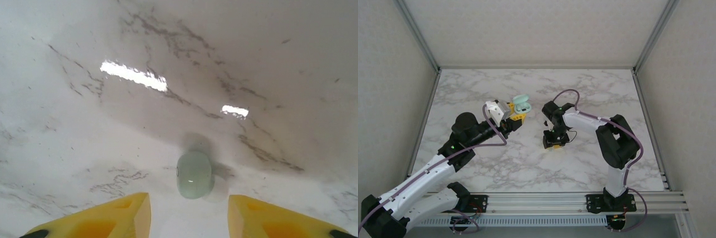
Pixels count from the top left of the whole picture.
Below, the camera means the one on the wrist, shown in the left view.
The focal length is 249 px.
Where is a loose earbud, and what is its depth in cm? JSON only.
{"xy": [194, 174], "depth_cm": 10.2}
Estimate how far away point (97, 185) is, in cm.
13.8
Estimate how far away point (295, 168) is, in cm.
9.9
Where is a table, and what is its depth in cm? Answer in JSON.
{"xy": [269, 51], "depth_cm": 7.9}
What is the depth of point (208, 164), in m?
0.104
